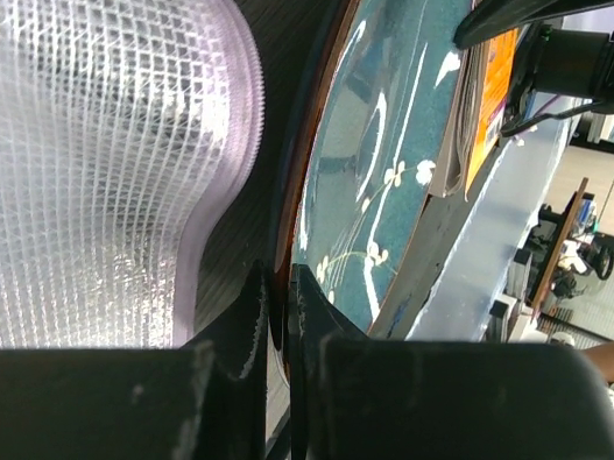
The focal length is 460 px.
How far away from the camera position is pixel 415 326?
444 mm

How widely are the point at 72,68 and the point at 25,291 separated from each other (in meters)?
0.060

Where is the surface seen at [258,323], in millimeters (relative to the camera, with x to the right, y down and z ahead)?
(-10, 19, 93)

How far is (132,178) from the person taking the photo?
0.388ft

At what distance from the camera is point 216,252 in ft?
0.589

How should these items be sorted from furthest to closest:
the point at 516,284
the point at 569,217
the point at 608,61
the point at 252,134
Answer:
the point at 569,217 → the point at 516,284 → the point at 608,61 → the point at 252,134

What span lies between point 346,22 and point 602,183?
174.26 inches

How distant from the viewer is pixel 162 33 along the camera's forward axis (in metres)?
0.092

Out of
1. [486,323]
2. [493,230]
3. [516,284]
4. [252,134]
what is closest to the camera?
[252,134]

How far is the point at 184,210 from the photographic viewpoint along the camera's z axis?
0.430ft

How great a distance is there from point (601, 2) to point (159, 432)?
217 mm

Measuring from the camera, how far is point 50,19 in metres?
0.084

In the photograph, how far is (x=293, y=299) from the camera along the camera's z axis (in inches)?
4.24

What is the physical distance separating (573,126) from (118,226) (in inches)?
43.82

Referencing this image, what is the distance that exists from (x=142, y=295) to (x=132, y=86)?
0.075 meters

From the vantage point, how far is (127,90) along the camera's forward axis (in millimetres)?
94

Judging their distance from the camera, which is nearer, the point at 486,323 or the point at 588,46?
the point at 588,46

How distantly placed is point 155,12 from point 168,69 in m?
0.012

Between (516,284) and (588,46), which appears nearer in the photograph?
(588,46)

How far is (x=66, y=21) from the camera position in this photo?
85 mm

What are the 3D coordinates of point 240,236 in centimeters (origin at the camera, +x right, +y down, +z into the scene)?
(-2.8, 0.3, 18.9)

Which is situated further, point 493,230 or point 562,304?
point 562,304

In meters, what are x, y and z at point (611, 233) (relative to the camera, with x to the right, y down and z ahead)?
(2.437, 0.026, 3.709)
